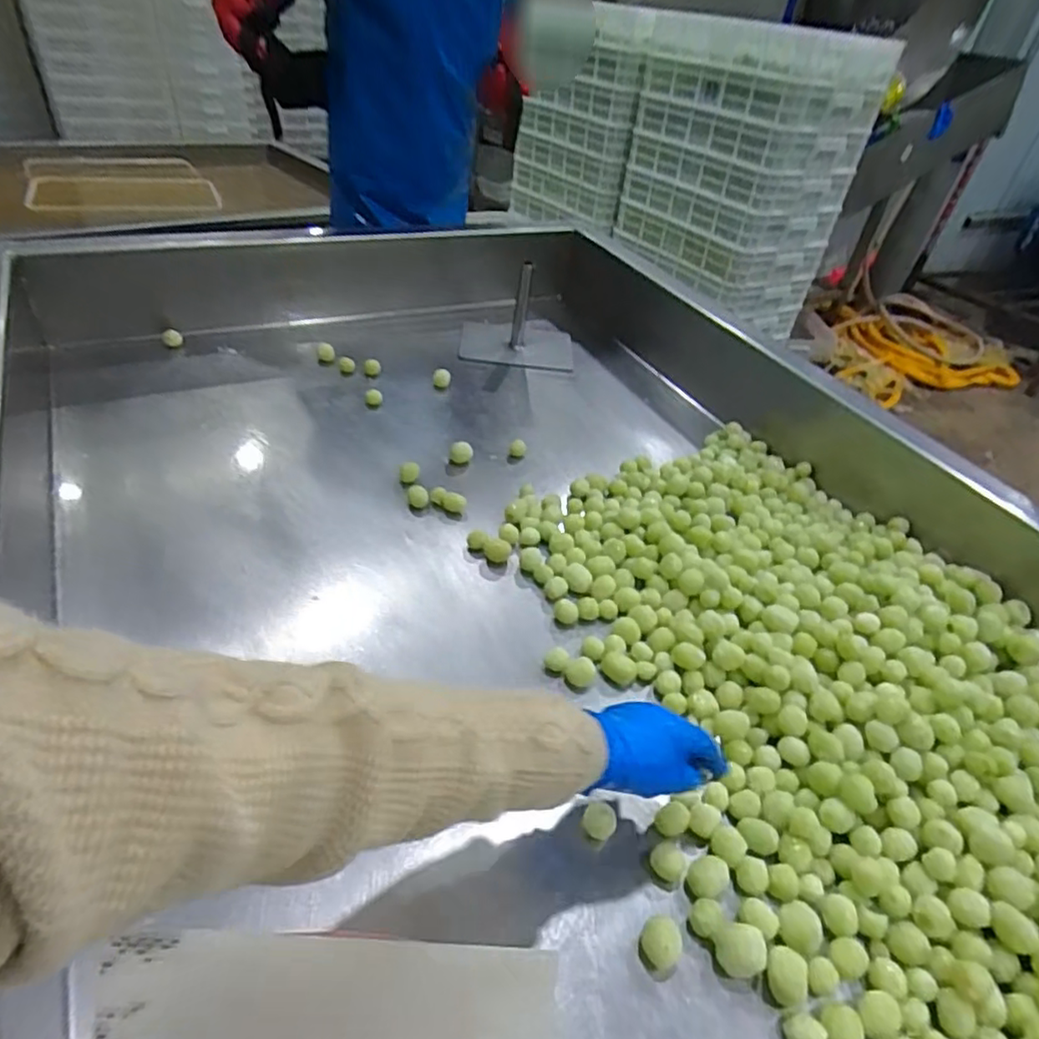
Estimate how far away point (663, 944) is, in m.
0.48
